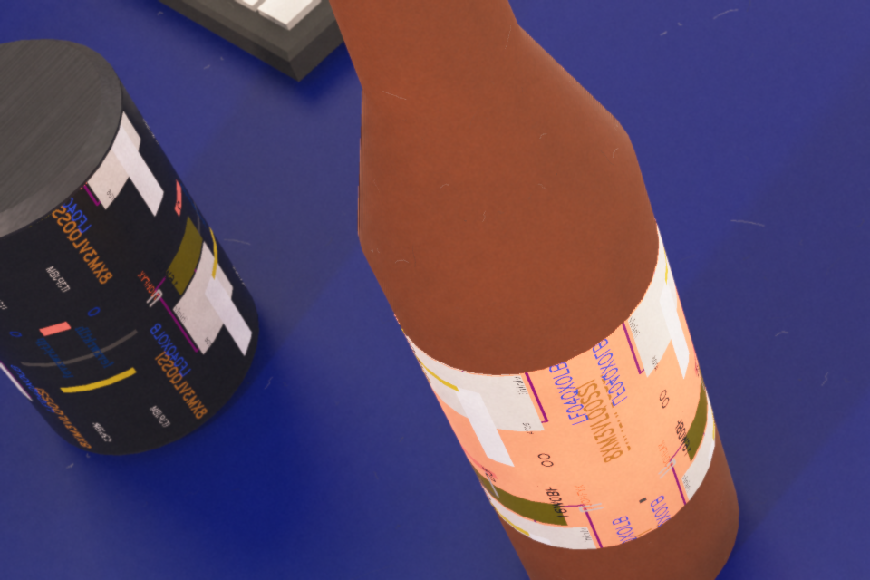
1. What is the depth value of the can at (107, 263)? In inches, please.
Looks like 18.3 inches.
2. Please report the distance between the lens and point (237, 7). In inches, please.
Point (237, 7) sits about 24.4 inches away.
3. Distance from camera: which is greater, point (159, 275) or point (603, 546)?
Point (159, 275) is farther.
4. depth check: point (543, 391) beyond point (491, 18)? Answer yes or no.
Yes
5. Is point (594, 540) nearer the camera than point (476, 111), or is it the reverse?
It's point (476, 111).
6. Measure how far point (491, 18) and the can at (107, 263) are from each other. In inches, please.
7.3 inches
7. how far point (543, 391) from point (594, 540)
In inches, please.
Around 2.5 inches.
